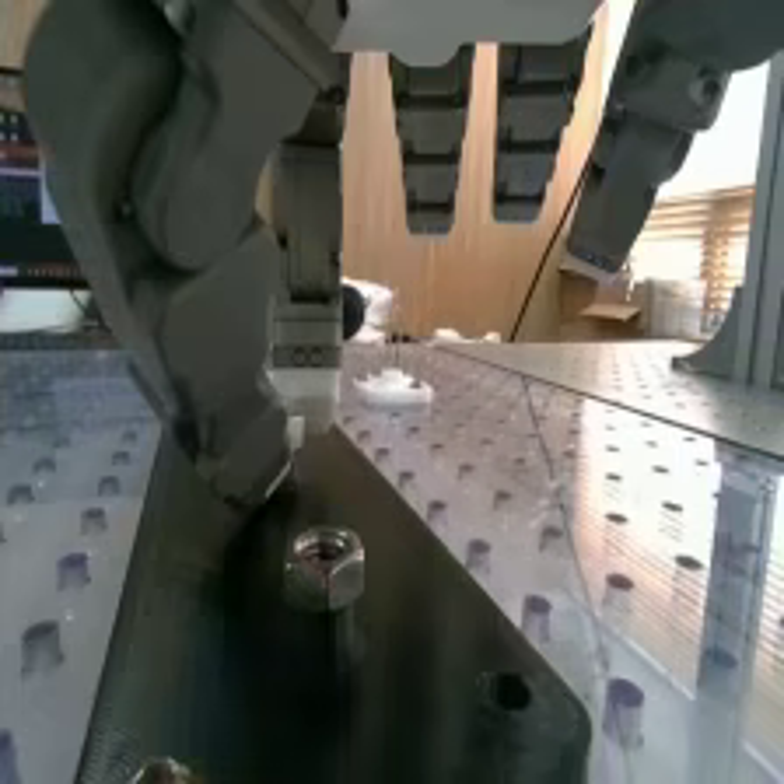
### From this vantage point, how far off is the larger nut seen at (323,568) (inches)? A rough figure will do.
~3 in

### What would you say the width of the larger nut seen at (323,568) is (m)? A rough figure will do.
~0.01 m

